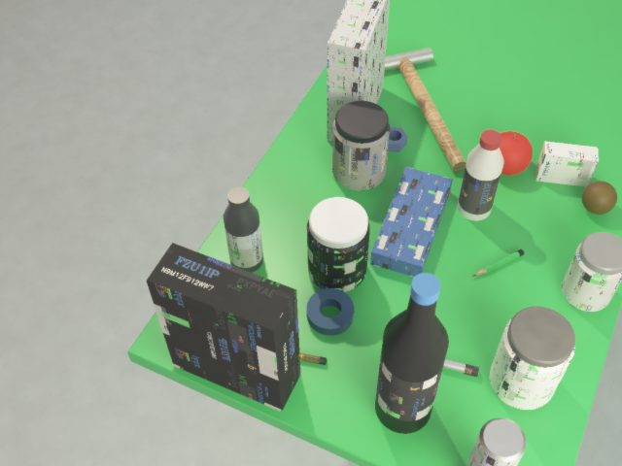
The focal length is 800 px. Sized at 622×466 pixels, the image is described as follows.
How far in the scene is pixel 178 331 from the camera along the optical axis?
3.334 feet

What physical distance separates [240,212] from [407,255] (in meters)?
0.261

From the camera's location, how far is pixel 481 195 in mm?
1214

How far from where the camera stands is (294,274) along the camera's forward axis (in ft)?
3.959

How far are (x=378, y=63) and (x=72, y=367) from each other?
1227 millimetres

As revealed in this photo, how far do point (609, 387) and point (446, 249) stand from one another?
104.0 centimetres

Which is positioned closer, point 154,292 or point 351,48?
point 154,292

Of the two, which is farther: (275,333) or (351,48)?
(351,48)

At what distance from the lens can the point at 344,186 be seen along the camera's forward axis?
1300 mm

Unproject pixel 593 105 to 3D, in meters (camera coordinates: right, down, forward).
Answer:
(0.500, -0.226, 1.415)

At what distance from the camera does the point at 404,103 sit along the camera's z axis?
142.4 cm

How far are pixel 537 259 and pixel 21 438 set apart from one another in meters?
1.380

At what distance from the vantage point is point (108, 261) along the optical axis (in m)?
2.286

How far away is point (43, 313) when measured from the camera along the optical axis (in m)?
2.186

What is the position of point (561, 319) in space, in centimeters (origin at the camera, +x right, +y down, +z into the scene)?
(31.3, 10.9, 100.0)

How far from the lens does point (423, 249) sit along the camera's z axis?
1.190 m

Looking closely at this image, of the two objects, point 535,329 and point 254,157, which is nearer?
point 535,329
